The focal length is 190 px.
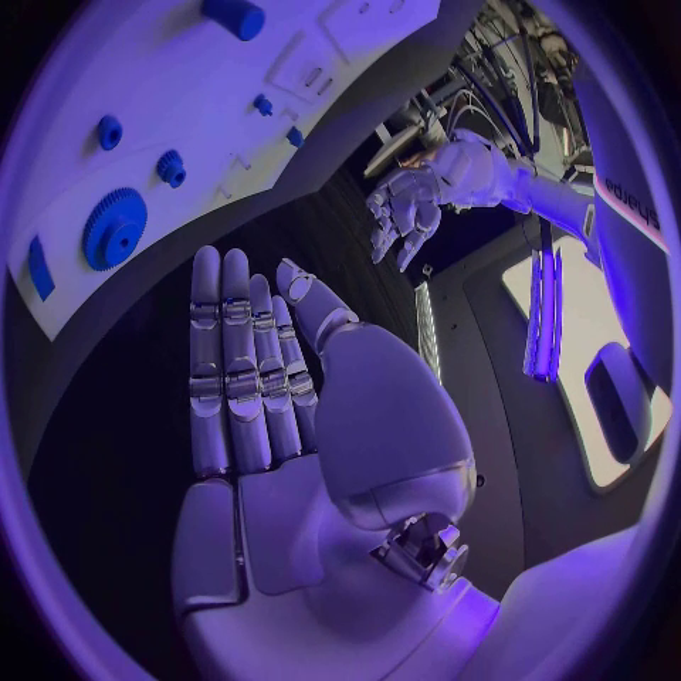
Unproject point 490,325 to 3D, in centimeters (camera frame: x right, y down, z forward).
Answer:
(165.3, -12.3, 164.4)

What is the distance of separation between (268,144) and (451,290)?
9.438 ft

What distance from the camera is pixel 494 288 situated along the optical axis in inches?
72.16

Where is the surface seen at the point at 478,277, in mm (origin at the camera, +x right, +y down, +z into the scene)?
(1977, -689, 2143)

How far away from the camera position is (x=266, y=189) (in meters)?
0.322

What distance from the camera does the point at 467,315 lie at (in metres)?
1.967

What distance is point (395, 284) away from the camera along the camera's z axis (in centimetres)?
215.6

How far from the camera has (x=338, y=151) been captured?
46.4 centimetres

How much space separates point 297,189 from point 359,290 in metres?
0.834

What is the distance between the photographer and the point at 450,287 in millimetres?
2487

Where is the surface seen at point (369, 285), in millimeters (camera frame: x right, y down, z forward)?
(273, -341, 1470)

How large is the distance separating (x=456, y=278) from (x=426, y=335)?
0.977 meters

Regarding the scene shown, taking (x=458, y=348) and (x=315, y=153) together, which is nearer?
(x=315, y=153)

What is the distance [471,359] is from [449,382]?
30.2 centimetres

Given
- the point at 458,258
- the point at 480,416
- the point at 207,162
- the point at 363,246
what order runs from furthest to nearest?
the point at 458,258
the point at 363,246
the point at 480,416
the point at 207,162

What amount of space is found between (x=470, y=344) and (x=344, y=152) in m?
1.937

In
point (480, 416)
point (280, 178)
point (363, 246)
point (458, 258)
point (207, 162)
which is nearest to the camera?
point (207, 162)

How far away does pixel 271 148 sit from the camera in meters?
0.217

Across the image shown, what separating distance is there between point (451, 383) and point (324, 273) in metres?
1.511

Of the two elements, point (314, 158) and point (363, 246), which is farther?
point (363, 246)

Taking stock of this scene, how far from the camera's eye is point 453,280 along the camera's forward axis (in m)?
2.538

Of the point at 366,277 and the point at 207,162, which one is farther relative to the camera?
the point at 366,277

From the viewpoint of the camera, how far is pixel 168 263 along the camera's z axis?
0.721 feet
